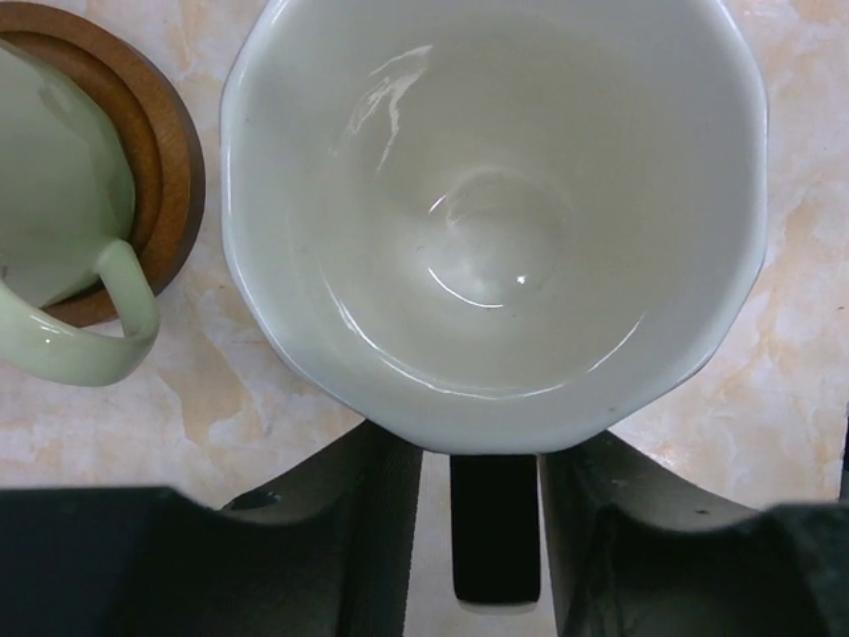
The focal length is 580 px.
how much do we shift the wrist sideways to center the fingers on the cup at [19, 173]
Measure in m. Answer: 0.113 meters to the left to line up with the cup at [19, 173].
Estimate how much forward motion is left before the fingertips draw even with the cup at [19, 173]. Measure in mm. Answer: 35 millimeters from the fingertips.
